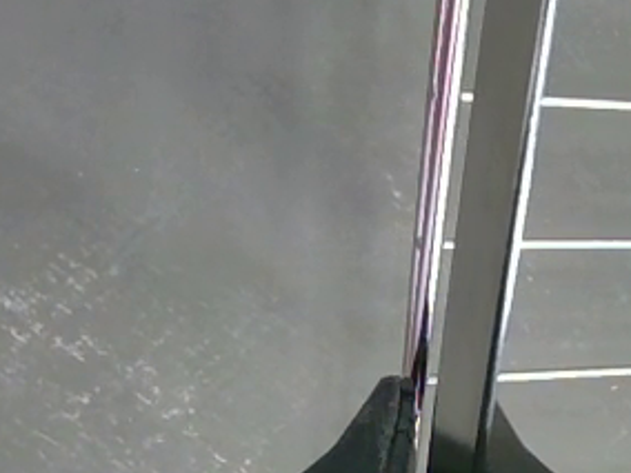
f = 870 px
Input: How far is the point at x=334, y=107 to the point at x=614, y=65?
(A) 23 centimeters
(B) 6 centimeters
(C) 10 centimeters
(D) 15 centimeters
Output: (B) 6 centimeters
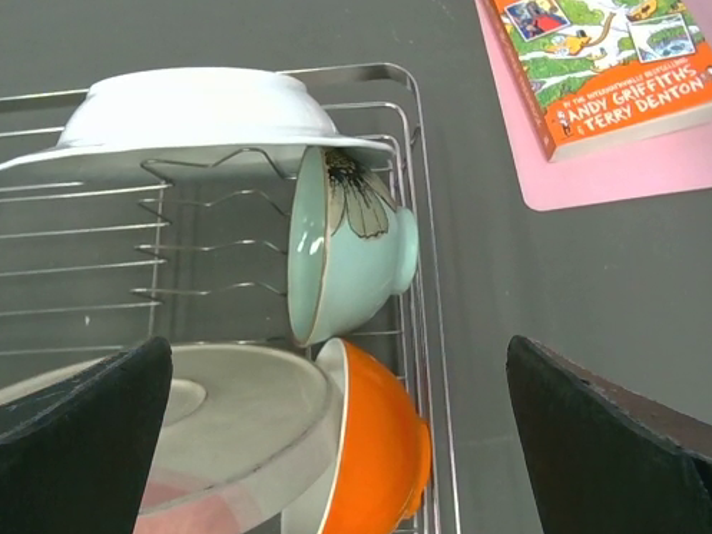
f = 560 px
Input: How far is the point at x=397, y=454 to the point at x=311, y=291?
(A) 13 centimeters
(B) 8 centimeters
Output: (A) 13 centimeters
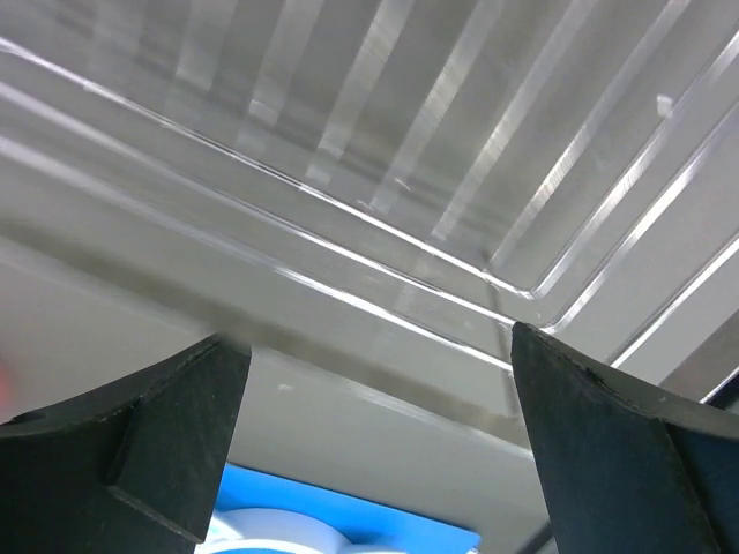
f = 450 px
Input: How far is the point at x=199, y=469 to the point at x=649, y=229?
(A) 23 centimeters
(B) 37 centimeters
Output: (A) 23 centimeters
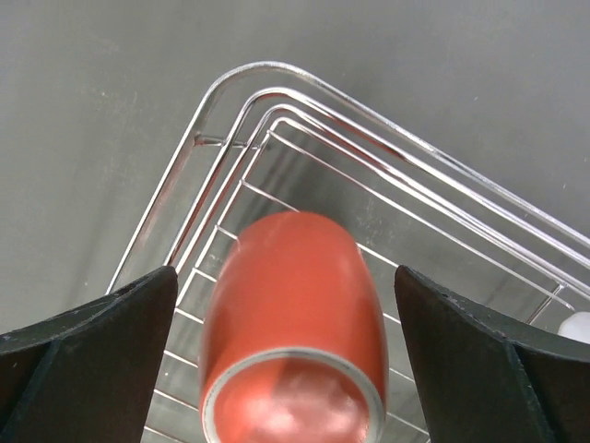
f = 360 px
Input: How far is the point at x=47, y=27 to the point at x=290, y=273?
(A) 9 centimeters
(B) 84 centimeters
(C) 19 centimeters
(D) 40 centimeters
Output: (C) 19 centimeters
